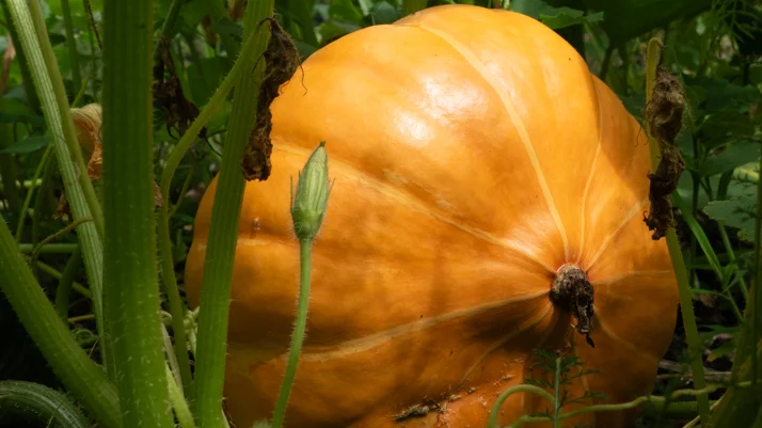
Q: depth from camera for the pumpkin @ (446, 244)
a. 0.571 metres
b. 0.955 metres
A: b
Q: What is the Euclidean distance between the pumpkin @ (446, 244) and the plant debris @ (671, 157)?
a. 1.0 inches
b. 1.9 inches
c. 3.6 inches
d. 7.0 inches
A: d
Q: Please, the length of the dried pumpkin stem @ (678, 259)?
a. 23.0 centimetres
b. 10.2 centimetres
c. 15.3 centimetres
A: a
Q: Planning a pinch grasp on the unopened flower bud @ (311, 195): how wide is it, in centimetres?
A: 2.0 centimetres
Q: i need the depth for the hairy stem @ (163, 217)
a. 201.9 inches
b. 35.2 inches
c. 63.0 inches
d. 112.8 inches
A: b
